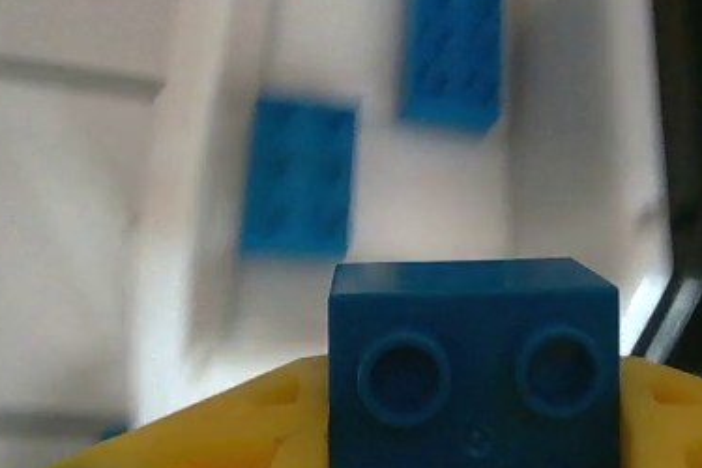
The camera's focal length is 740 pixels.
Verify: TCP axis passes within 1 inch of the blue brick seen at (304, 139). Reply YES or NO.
NO.
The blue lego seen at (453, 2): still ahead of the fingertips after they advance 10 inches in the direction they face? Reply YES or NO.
NO.
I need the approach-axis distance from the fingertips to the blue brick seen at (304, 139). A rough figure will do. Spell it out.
Five inches.
